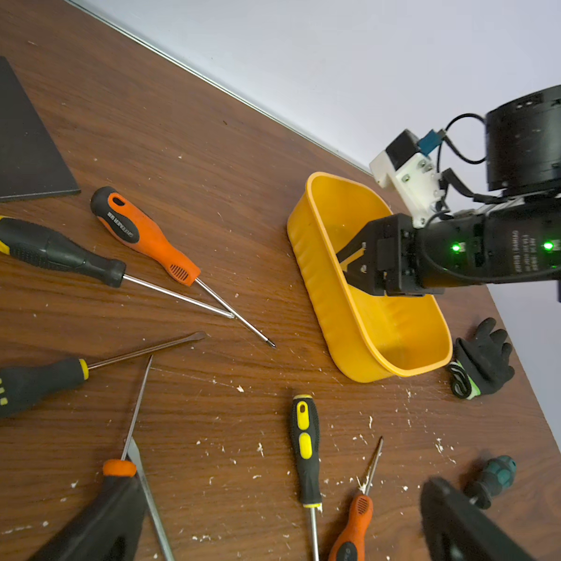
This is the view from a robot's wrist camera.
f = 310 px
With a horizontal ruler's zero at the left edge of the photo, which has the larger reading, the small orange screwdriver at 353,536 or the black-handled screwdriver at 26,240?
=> The small orange screwdriver
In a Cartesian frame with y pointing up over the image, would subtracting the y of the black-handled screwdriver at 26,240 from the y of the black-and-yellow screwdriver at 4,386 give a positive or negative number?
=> Negative
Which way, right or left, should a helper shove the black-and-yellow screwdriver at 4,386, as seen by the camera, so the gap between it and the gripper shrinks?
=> Right
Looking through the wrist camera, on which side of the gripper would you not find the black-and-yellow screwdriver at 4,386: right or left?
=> Right
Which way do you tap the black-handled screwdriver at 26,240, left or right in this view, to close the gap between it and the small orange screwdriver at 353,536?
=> Right
